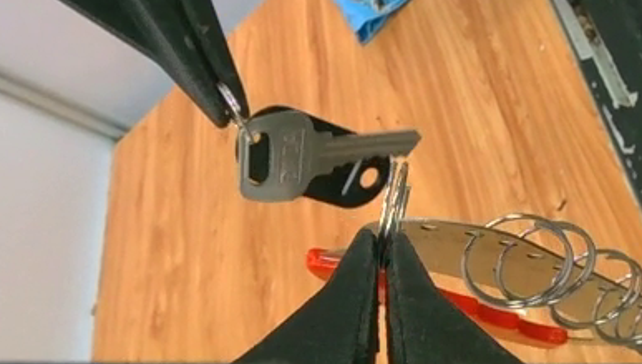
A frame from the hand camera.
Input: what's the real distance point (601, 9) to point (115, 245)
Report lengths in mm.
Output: Approx. 720 millimeters
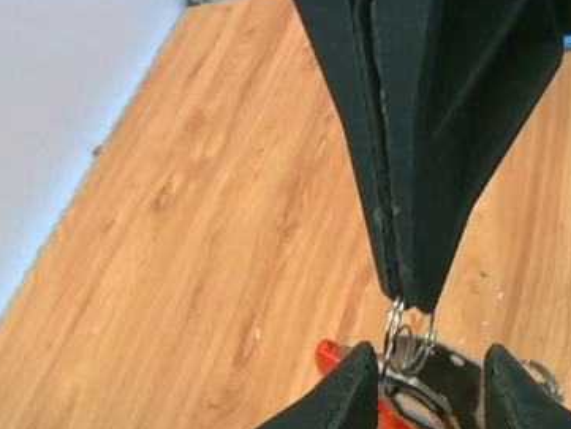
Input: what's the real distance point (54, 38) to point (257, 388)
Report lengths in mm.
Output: Approx. 568 millimeters
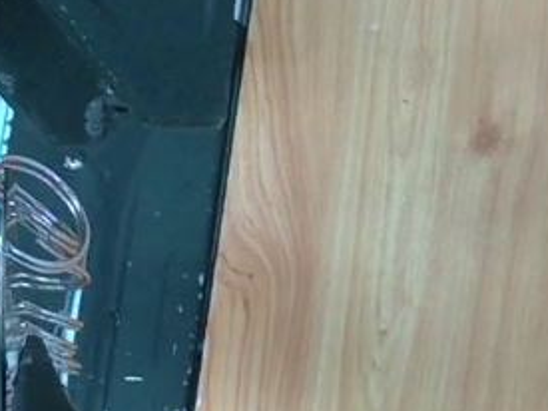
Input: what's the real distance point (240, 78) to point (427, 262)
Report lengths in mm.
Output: Approx. 129 millimeters
